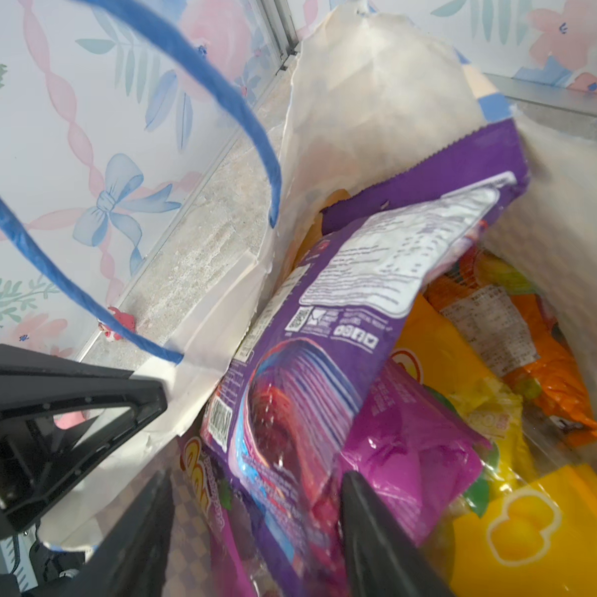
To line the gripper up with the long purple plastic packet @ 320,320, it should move 2.6 centimetres right and 2.3 centimetres up.
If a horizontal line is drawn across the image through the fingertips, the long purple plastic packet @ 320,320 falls above it.
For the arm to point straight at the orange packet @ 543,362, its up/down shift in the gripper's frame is 3.3 centimetres down.
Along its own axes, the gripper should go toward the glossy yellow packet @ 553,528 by 13.8 centimetres right and 6.9 centimetres down.
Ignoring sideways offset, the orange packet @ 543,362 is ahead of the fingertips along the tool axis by 9.7 centimetres.
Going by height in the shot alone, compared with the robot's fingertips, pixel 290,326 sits higher.
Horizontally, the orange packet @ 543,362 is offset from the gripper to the right.
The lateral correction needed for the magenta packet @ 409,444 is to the right.
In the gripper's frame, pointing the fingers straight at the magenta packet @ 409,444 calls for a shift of 6.6 centimetres right and 2.7 centimetres down.
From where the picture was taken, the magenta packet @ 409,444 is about 14.1 centimetres away.
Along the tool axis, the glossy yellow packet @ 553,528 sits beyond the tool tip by 3.0 centimetres.
